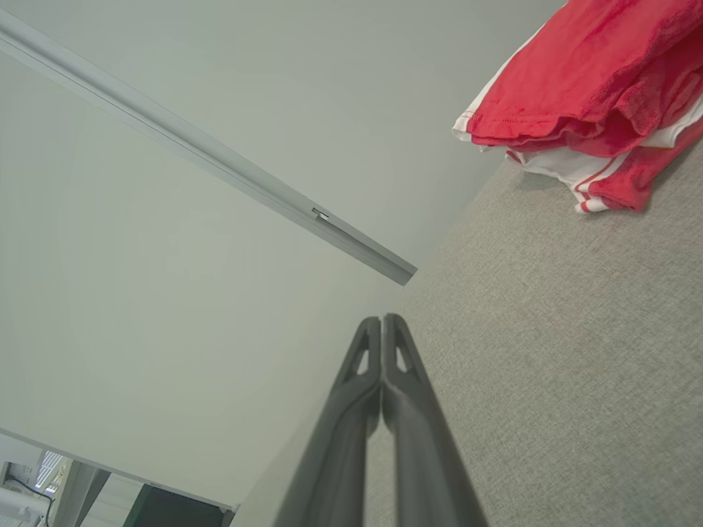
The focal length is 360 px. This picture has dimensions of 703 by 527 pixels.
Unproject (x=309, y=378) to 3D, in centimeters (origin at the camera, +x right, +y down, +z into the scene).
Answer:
(-11.1, 30.2, 92.9)

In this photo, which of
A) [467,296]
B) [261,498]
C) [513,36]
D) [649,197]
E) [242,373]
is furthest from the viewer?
[242,373]

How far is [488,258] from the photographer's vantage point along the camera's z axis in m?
0.312

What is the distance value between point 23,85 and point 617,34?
87.9 cm

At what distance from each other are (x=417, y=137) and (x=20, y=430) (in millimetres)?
1307

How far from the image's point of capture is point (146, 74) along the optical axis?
2.166 ft

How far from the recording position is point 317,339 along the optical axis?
2.889 feet

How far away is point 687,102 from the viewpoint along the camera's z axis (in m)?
0.186

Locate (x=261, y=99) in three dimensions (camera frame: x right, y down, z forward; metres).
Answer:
(-0.159, -0.286, 0.670)

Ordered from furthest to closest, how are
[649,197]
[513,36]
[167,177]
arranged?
[167,177] → [513,36] → [649,197]

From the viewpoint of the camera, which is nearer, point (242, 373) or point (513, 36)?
point (513, 36)

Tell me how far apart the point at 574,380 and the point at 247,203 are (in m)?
0.689

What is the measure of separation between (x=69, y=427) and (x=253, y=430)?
1.664 feet

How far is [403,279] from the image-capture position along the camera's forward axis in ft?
2.662

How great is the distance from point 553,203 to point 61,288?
0.981 m

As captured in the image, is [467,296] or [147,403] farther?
[147,403]

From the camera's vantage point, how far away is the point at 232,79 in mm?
659

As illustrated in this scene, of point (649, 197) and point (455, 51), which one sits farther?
point (455, 51)

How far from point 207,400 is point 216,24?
83.9cm

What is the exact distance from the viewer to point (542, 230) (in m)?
0.264

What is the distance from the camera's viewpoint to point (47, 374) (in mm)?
925

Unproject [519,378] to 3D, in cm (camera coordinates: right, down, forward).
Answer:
(10.0, 6.9, 20.5)

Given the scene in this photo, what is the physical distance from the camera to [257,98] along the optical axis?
66.9cm
